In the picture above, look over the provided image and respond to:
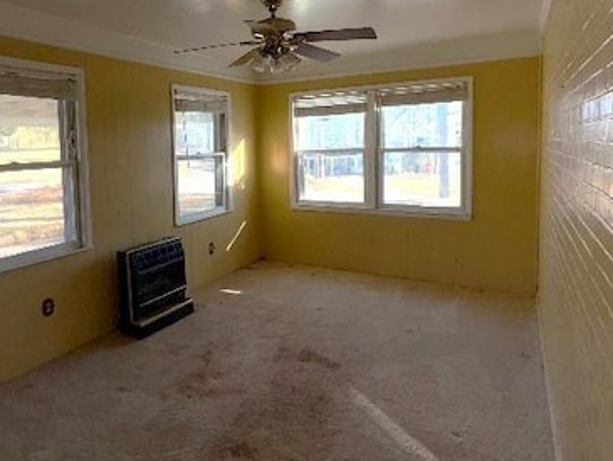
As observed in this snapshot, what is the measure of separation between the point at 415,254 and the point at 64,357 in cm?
346

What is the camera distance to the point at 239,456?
2.31 meters

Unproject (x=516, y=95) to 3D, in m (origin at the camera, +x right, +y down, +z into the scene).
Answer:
(1.86, -1.26, 4.33)

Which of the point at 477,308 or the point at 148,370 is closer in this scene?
the point at 148,370

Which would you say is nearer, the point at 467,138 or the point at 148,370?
the point at 148,370

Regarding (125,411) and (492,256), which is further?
(492,256)

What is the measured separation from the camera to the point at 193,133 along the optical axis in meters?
4.51

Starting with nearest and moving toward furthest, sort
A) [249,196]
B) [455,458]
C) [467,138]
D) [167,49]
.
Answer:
1. [455,458]
2. [167,49]
3. [467,138]
4. [249,196]

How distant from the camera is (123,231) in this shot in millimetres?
3642

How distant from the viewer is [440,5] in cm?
316

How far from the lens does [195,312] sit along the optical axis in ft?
13.4

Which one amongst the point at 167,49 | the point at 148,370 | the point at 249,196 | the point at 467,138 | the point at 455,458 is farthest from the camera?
the point at 249,196

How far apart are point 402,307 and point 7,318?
123 inches

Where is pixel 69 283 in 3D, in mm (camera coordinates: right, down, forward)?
(-1750, 381, 3213)

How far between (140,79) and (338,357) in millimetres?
2691

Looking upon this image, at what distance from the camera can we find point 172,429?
247cm

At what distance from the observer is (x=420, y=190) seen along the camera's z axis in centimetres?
499

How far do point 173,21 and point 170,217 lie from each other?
1.81 m

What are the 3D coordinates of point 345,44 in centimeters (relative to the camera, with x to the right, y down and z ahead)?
(34, -173, 412)

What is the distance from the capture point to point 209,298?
4.42 metres

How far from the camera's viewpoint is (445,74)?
449 cm

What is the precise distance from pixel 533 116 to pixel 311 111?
2166 millimetres

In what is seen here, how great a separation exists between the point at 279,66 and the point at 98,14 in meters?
1.32
